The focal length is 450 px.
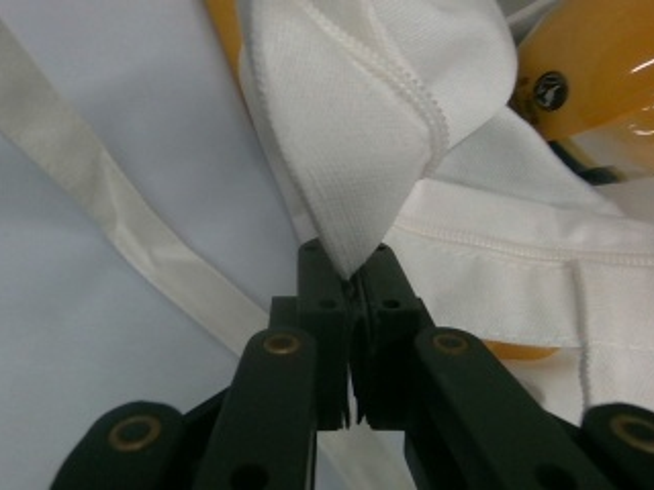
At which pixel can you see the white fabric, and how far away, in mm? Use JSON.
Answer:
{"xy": [356, 123], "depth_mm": 88}

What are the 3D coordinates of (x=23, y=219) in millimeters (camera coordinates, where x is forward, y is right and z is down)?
(166, -119, -10)

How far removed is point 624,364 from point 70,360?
0.22 metres

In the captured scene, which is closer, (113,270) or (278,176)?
(113,270)

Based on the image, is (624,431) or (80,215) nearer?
(624,431)

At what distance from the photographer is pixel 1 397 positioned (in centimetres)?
16.0

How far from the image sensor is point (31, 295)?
0.544 feet

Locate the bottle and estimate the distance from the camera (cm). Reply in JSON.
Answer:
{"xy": [632, 82], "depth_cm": 11.5}

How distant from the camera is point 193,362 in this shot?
0.626 feet

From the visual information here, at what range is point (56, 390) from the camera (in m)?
0.17

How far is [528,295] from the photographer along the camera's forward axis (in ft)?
0.59

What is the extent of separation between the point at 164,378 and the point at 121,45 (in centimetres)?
14.5

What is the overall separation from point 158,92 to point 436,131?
14.4 cm

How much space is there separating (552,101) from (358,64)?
0.07m

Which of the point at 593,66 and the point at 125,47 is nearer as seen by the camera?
the point at 593,66

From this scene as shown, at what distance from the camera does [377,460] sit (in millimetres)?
212

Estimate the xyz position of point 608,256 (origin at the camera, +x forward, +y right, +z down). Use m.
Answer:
(0.190, 0.116, 0.005)

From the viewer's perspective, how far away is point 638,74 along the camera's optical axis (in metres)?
0.11

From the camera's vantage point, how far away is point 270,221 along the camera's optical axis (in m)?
0.21
